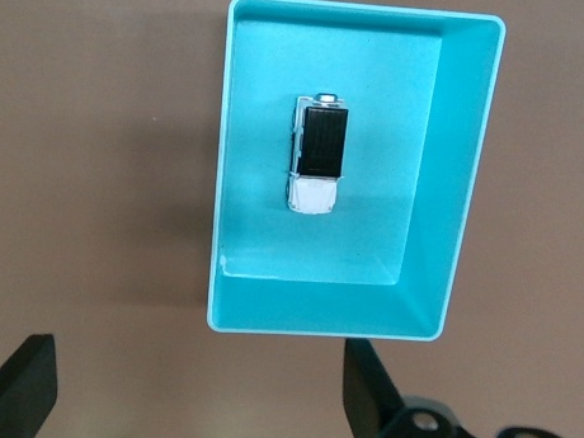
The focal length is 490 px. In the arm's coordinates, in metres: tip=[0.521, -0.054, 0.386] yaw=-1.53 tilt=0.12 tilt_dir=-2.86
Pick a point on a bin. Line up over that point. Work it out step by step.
Bin: at (457, 182)
Going straight down, the gripper lands at: (212, 145)
Offset right in the image ≈ 0.238 m
Offset up in the image ≈ -0.025 m
Image right, in the arm's axes = (cos(yaw), sin(yaw)) = (cos(-1.53), sin(-1.53)) = (0.041, -0.999)
Image up, in the arm's axes = (-sin(yaw), cos(yaw)) = (0.999, 0.041)
Move = offset right × image right + offset up × image up = 0.238 × (0.041, -0.999) + (-0.025) × (0.999, 0.041) = (-0.015, -0.239) m
New position = tip + move = (0.521, -0.054) + (-0.015, -0.239) = (0.506, -0.293) m
Length of the move = √((-0.015)² + (-0.239)²) = 0.239 m
Lined up before the move (within 0.02 m)? 0.239 ≥ 0.02, so no
